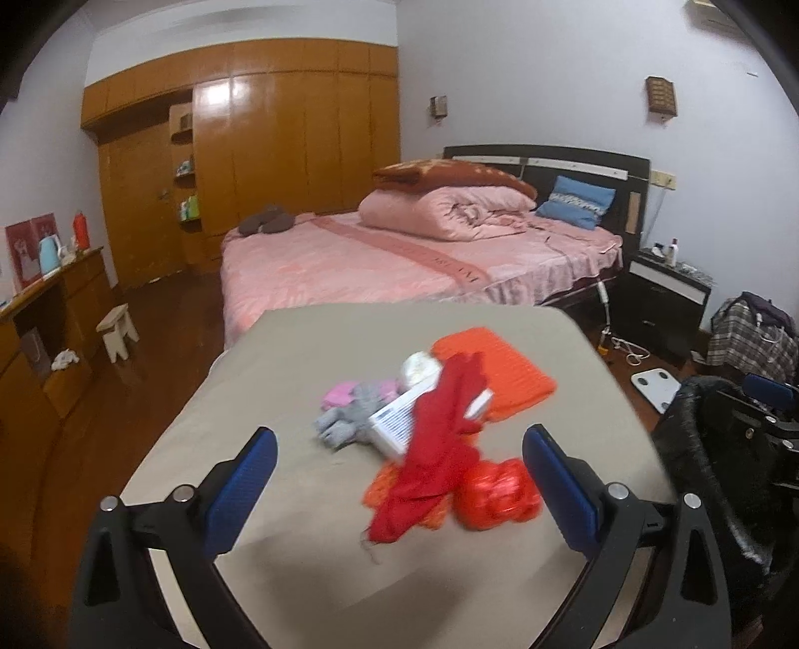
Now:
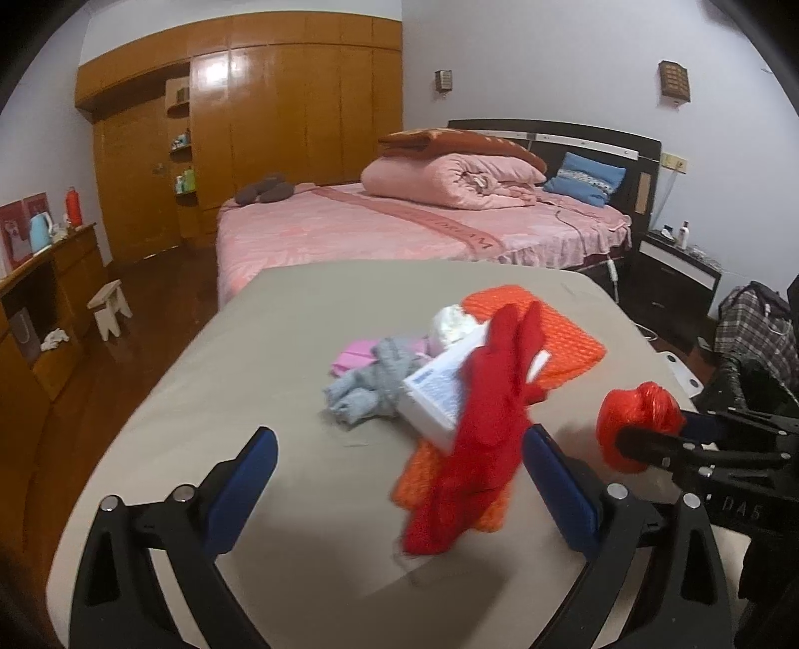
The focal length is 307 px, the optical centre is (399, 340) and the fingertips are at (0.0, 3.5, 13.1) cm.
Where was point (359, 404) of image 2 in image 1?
[340, 433]
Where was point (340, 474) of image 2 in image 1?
[326, 484]
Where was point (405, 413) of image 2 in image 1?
[373, 440]
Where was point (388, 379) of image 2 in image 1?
[361, 415]
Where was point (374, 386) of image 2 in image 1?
[351, 419]
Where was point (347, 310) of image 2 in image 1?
[337, 353]
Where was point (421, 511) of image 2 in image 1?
[381, 510]
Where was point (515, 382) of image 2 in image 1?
[451, 418]
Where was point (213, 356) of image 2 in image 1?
[225, 392]
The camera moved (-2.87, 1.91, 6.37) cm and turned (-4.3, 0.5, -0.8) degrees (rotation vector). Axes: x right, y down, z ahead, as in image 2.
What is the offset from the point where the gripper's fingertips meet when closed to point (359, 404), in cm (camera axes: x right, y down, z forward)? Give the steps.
Match in image 1: (340, 433)
Lens distortion: too large to triangulate
Depth by eye ≈ 19.3 cm
Right of the camera = (x - centre x) * depth / focal length = (359 - 399) * 19.3 / 307 = -2.5 cm
Down from the camera = (y - centre y) * depth / focal length = (404 - 340) * 19.3 / 307 = 4.0 cm
Offset = (right, down, depth) - fingertips = (-2.5, 4.0, 19.3) - (0.0, 3.5, 13.1) = (-2.5, 0.5, 6.2) cm
Between the fingers? no
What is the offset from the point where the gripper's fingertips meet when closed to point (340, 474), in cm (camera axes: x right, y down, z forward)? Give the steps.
Match in image 1: (326, 484)
Lens distortion: too large to triangulate
Depth by eye ≈ 17.5 cm
Right of the camera ≈ -3.7 cm
Down from the camera ≈ 8.3 cm
Offset = (right, down, depth) - fingertips = (-3.7, 8.3, 17.5) - (0.0, 3.5, 13.1) = (-3.7, 4.8, 4.4) cm
Between the fingers? no
